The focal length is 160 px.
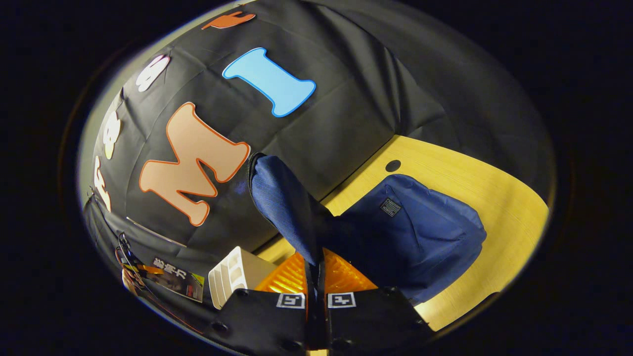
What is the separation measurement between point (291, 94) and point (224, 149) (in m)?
0.229

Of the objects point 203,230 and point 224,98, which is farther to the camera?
point 203,230

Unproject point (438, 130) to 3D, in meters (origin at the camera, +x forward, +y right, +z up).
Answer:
(0.379, 0.401, 0.191)

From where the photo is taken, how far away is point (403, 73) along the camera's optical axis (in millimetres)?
327

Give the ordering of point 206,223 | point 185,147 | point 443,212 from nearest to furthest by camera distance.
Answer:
point 443,212
point 185,147
point 206,223

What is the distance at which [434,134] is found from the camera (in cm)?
38.9

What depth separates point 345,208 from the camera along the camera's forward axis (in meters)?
0.441

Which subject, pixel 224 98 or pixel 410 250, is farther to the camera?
pixel 224 98

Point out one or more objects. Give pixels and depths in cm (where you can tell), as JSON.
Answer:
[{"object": "bookshelf", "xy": [232, 277], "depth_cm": 30.1}, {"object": "schoolbag", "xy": [420, 232]}]

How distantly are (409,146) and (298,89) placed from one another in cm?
38.0

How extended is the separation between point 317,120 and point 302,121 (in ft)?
0.128

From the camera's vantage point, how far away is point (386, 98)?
0.389 m

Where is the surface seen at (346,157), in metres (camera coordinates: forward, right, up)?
(0.453, 0.089, 0.082)

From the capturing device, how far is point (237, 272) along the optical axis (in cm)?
30.5

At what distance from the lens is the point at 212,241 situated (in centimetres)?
42.0

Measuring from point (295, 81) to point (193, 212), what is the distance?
0.503 m

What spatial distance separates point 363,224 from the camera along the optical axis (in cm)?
30.4

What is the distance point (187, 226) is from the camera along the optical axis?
0.365 metres
